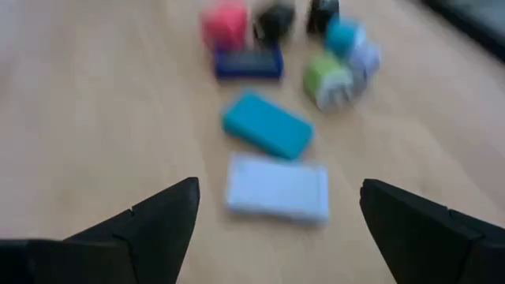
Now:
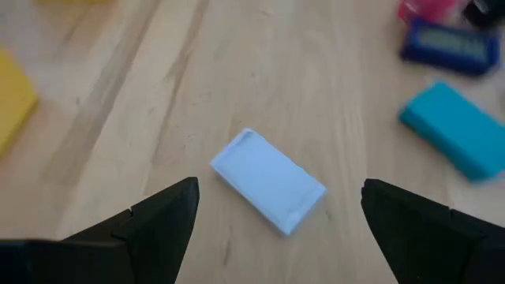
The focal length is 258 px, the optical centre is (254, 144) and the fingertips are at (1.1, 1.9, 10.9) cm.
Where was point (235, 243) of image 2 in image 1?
out of view
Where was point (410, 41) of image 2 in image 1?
[219, 68]
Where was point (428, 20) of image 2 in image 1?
[227, 48]
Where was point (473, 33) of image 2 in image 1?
[263, 52]
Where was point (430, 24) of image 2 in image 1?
[231, 50]
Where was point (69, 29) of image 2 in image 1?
out of view
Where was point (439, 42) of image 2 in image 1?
[240, 64]
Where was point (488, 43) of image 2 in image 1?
[275, 56]
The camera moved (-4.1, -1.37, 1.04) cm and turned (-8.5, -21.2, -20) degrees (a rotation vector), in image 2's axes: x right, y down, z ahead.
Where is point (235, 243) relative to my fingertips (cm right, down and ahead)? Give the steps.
Same point in image 1: out of view, so can't triangulate
Estimated depth ≈ 14.8 cm
Right of the camera = (x - centre x) * depth / focal length = (235 - 254) * 14.8 / 258 = -1.1 cm
Down from the camera = (y - centre y) * depth / focal length = (243 - 144) * 14.8 / 258 = 5.7 cm
From the fingertips = (right, down, depth) - fingertips = (-1.1, 5.7, 14.8) - (1.1, 1.9, 10.9) = (-2.2, 3.8, 3.9) cm
Between the fingers? no
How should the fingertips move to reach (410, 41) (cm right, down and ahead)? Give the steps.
Same point in image 1: (219, 68)
Lens distortion: small
With the camera's turn undone = (219, 68) rotated by (8.5, 21.2, 20) degrees = (354, 30)
Shift in x = 354 - 410 = -56 px
Pixels from centre = 354 - 254 = 100 px
Depth = (focal length * move right - pixels from centre * move ahead) / shift = (258 * (-4.1) - 100 * 1.04) / (-56) = (-1057.8 - 104) / (-56) = -1161.8 / (-56) = 20.7 cm
Right of the camera ≈ 12.7 cm
Down from the camera ≈ -8.3 cm
From the fingertips = (right, down, depth) - fingertips = (12.7, -8.3, 20.7) - (1.1, 1.9, 10.9) = (11.6, -10.2, 9.8) cm
Between the fingers? no
